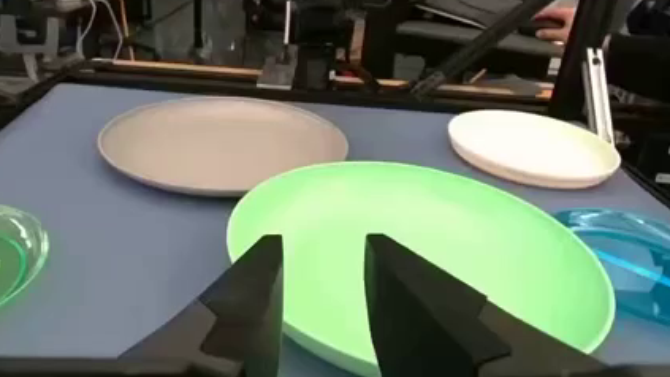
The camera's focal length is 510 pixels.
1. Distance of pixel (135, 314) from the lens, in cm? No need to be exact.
32 cm
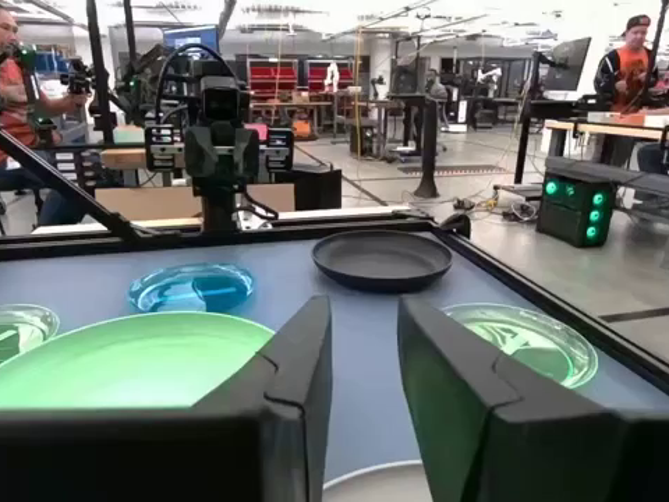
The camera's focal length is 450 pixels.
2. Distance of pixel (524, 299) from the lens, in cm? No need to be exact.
55 cm
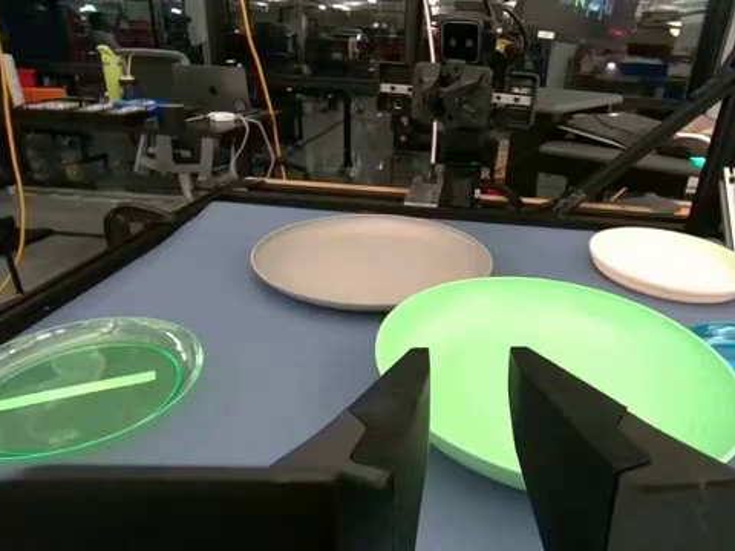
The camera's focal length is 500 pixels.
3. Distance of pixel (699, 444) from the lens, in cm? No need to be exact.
28 cm
